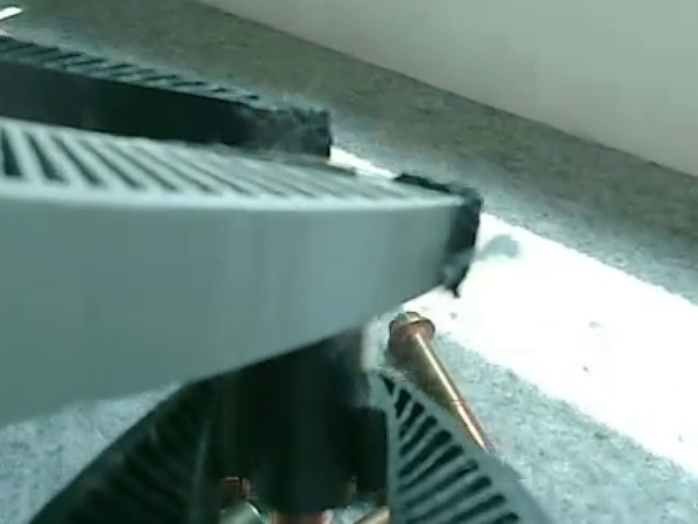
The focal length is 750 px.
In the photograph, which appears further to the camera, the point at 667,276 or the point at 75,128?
the point at 667,276

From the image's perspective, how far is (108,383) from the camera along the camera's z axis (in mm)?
64

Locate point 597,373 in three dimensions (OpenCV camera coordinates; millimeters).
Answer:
(102, 46, 309)

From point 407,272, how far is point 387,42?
48.8cm

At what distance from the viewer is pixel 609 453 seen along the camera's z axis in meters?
0.275

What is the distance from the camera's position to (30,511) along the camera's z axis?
23.9 cm

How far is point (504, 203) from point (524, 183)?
0.028 m

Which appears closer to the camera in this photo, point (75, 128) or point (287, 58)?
point (75, 128)

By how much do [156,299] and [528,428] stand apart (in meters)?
0.240

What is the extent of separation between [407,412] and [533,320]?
23.2cm

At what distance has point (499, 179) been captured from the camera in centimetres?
43.3

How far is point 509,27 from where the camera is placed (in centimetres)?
48.5

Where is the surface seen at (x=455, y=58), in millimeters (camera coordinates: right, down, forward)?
(74, -142, 520)

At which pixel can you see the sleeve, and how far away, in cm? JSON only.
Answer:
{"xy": [294, 415], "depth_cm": 11.1}

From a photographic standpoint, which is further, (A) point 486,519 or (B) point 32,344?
(A) point 486,519

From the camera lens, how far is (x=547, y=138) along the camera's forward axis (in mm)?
481

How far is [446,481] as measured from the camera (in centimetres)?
9.7

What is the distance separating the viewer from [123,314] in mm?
64
